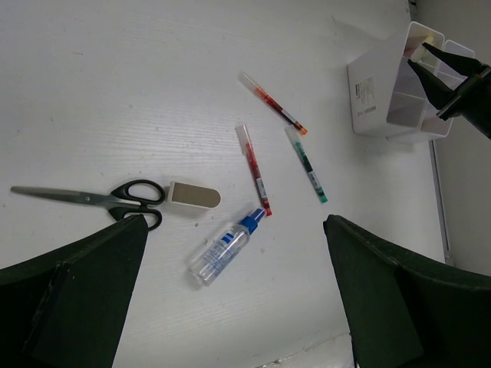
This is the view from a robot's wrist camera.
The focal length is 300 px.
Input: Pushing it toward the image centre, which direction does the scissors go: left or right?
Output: Right
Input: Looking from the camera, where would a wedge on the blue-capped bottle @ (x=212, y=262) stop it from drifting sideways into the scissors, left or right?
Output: Left
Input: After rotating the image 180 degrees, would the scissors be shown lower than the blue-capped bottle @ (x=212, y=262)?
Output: Yes
